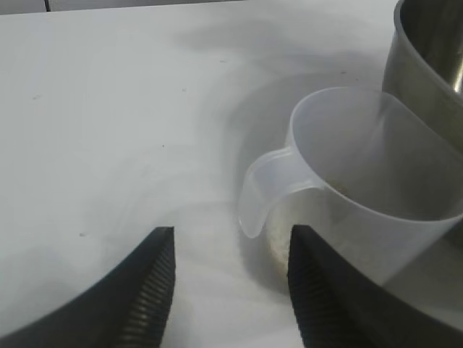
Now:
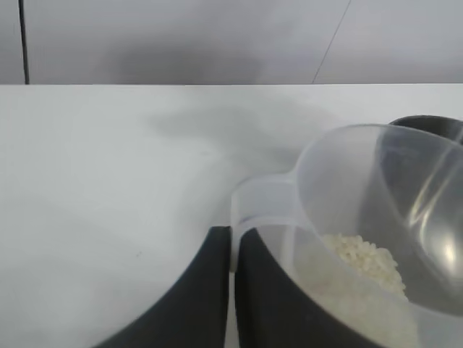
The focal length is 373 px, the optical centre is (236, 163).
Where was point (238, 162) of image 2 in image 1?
[259, 67]
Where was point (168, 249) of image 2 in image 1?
[191, 142]
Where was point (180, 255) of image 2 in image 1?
[203, 147]
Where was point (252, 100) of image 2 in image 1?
[272, 11]
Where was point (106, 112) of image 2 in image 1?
[124, 29]
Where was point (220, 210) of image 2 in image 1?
[241, 109]
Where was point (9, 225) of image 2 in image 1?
[42, 125]
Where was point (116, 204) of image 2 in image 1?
[139, 106]
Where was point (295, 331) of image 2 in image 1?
on the gripper
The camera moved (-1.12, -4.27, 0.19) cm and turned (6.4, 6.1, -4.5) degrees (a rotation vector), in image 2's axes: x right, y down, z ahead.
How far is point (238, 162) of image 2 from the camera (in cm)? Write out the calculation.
Same point in image 1: (259, 67)
Lens distortion: small
Corrected for the turn = (259, 67) rotated by (-6.4, -6.1, 4.5) degrees = (225, 111)
Shift in y = 111 - 162 = -51 px
Pixels from centre = 111 - 163 = -52 px
Depth = (focal length × move down - pixels from centre × move ahead) / shift = (373 × (-4.27) - (-52) × 0.19) / (-51) = (-1592.71 - (-9.88)) / (-51) = -1582.83 / (-51) = 31.0 cm
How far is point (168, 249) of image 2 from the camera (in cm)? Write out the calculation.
Same point in image 1: (191, 142)
Lens distortion: small
Corrected for the turn = (191, 142) rotated by (-6.4, -6.1, 4.5) degrees = (150, 179)
Shift in y = 179 - 249 = -70 px
Pixels from centre = 179 - 163 = 16 px
Depth = (focal length × move down - pixels from centre × move ahead) / shift = (373 × (-4.27) - 16 × 0.19) / (-70) = (-1592.71 - 3.04) / (-70) = -1595.75 / (-70) = 22.8 cm
